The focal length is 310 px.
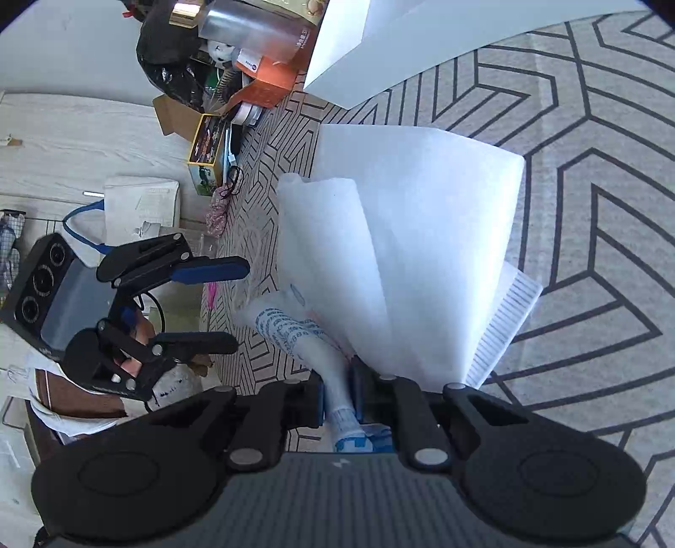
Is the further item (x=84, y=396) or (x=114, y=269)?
(x=84, y=396)

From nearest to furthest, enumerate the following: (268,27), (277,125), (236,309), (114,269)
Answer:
(114,269) → (268,27) → (277,125) → (236,309)

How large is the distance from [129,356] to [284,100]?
0.372m

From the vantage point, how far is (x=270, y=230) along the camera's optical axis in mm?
332

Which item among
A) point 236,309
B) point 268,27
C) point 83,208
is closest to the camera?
point 268,27

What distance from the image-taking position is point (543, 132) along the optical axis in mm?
94

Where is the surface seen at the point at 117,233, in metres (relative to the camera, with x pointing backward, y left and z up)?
(-0.798, 0.698, 0.181)

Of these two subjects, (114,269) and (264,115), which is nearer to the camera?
(114,269)

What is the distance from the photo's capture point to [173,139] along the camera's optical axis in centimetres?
89.6

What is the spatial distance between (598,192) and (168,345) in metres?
0.224

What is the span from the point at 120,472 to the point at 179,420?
30 millimetres

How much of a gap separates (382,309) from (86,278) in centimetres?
25.2

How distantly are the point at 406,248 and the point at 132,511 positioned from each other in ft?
0.355

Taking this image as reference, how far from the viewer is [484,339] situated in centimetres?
10.7

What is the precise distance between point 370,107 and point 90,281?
26.4 centimetres

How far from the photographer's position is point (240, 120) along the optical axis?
44.8 cm

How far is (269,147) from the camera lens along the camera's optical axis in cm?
38.1

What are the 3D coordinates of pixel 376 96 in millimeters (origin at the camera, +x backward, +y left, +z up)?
(-192, -26, 137)

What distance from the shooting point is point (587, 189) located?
80mm

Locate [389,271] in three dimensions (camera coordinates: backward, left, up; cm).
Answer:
(-11.3, -1.8, 0.7)

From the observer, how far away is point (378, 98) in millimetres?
190

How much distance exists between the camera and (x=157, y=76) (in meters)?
0.371

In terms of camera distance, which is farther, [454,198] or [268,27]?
[268,27]
